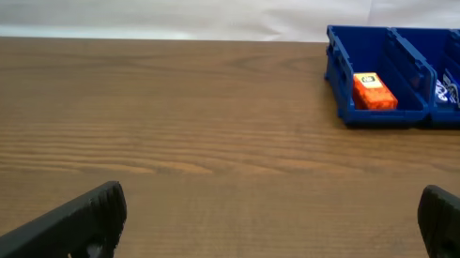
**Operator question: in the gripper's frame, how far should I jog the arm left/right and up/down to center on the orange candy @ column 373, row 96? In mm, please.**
Go 114 mm to the right and 97 mm down.

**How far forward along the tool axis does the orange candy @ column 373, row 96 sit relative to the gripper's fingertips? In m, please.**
The orange candy @ column 373, row 96 is 0.266 m ahead.

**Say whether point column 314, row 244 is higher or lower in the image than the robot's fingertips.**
Point column 314, row 244 is lower in the image.

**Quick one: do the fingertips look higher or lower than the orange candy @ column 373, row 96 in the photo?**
The fingertips are lower in the photo.

